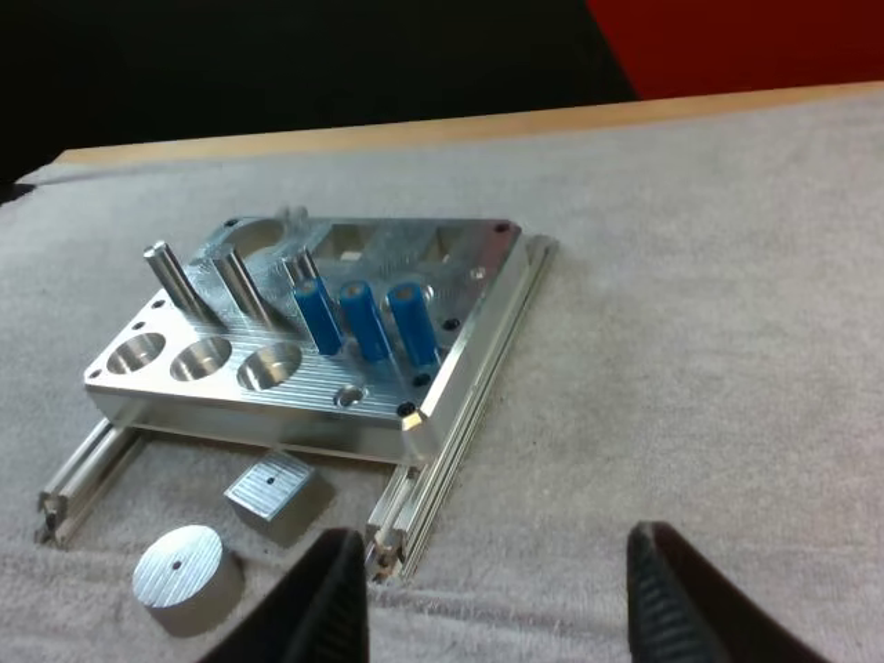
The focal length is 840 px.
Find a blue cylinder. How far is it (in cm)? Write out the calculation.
Location: (357, 300)
Opposite edges: (350, 281), (377, 361)
Span in the image = sqrt((377 - 350)^2 + (361 - 281)^2) = 84 px
True span: about 5.0 cm
Distance from the camera = focal length * true span / span in the image = 840 * 5.0 / 84 = 50.0 cm
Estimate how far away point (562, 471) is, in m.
0.462
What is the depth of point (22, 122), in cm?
141.6
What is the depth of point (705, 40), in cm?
100.7
